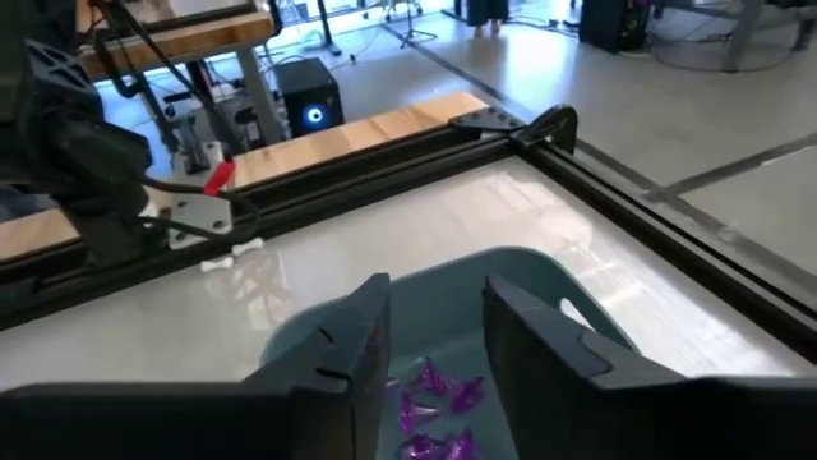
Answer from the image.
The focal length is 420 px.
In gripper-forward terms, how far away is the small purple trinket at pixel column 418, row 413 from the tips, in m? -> 0.073 meters
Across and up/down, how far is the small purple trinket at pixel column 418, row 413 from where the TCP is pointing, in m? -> 0.004 meters left / 0.112 meters down
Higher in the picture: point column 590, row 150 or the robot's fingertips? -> point column 590, row 150
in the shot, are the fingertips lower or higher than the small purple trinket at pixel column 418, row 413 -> higher
